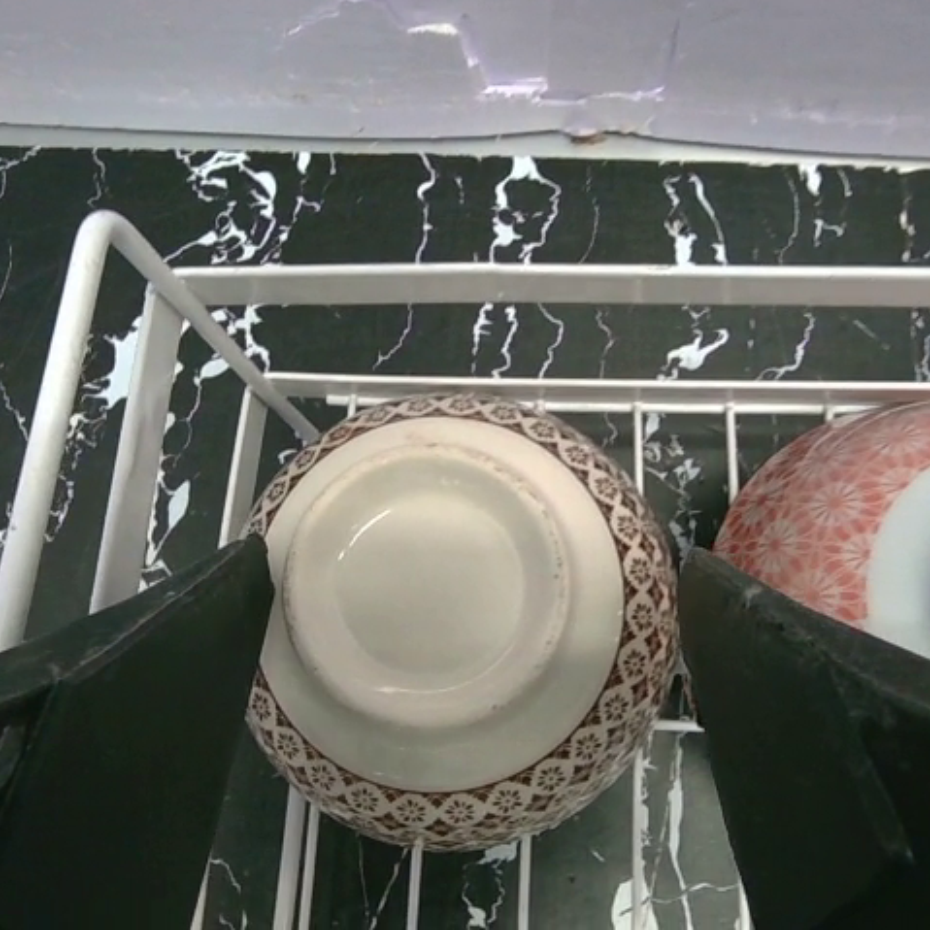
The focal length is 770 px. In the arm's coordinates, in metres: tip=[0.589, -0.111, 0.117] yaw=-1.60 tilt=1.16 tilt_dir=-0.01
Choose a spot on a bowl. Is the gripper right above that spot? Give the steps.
Bowl: pixel (474, 639)
Spot straight below the gripper: (469, 565)
Gap right in the picture ≈ 0.001 m
Gap up in the picture ≈ -0.015 m
Picture right, in the arm's axes = (cos(yaw), sin(yaw)) = (cos(-1.60), sin(-1.60)) = (-0.029, -1.000)
Picture up, in the arm's axes = (-sin(yaw), cos(yaw)) = (1.000, -0.029)
Move = gap right × picture right + gap up × picture up = 0.001 × (-0.029, -1.000) + (-0.015) × (1.000, -0.029) = (-0.015, -0.001) m
New position = tip + move = (0.589, -0.111) + (-0.015, -0.001) = (0.574, -0.112) m
Distance to move = √((-0.015)² + (-0.001)²) = 0.015 m
Lined up (within 0.02 m)? 0.015 < 0.02, so yes
